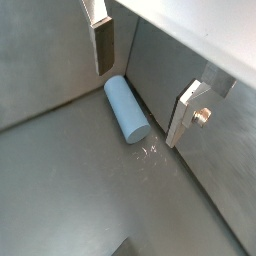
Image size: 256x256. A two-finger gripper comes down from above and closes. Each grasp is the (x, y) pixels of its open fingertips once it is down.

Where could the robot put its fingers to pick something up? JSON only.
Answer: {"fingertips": [[108, 120], [140, 104]]}

